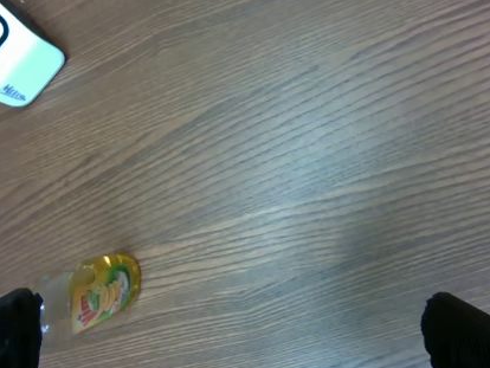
In this picture, the bottle is left of the gripper or right?
Answer:
left
What is the depth value of the bottle? (Unit: centimeters)
Answer:
33.1 centimeters
